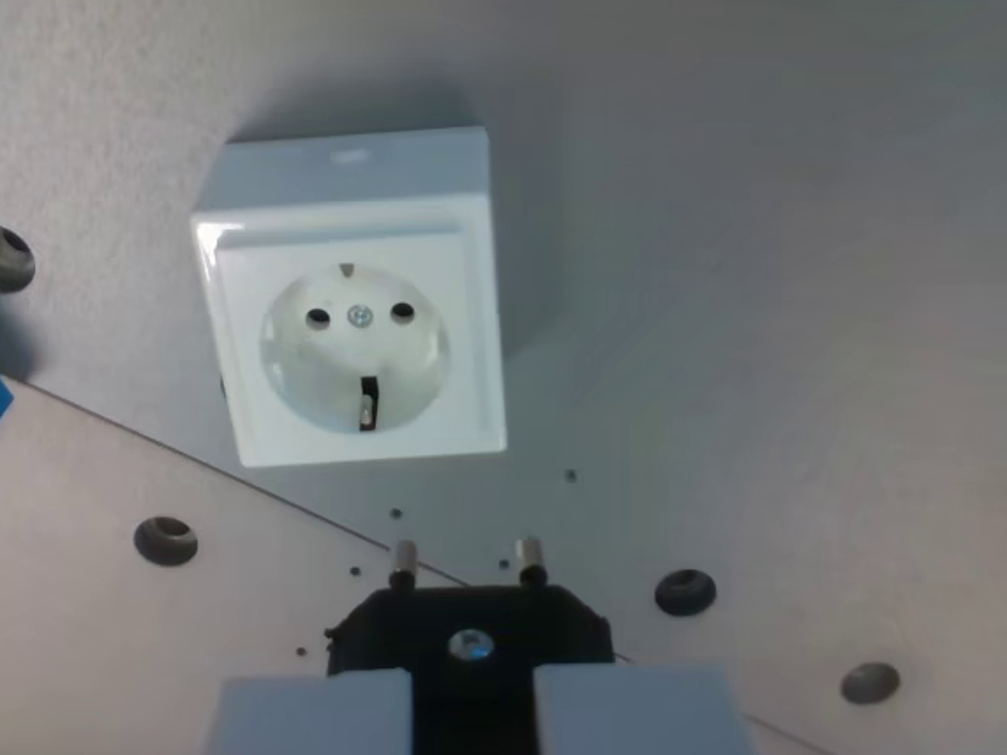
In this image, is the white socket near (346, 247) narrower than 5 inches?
yes
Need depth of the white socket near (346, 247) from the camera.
About 8.5 inches.
